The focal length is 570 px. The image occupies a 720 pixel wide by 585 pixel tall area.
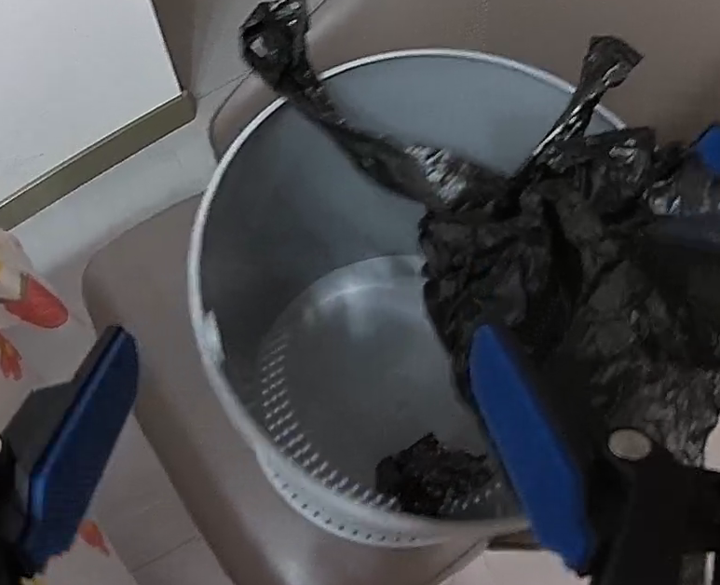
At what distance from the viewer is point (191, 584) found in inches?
31.15

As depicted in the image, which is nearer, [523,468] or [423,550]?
[523,468]

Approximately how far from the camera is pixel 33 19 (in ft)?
2.396

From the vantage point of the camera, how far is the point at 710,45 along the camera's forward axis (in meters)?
0.290

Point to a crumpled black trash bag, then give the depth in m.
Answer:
(563, 251), 0.201 m

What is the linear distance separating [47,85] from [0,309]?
2.061 feet

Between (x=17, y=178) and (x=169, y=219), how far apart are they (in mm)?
663

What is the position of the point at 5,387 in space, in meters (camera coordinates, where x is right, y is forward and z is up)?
(-0.274, 0.385, -0.086)

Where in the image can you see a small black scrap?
(432, 480)

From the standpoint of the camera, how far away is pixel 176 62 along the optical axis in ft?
4.000

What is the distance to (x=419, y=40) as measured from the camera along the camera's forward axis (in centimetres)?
44.7

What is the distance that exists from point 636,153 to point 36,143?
1.054 m

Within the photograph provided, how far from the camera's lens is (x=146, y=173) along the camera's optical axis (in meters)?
1.094

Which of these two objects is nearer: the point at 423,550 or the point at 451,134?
the point at 451,134

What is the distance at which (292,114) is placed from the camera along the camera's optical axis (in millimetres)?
255

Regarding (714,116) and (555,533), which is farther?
(714,116)

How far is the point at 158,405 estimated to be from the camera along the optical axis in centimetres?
47.3

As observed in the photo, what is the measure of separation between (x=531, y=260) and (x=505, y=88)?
116mm

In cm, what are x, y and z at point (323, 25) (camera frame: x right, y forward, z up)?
(-2.9, 44.8, 22.6)

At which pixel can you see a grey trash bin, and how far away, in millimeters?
(218,192), 230 millimeters
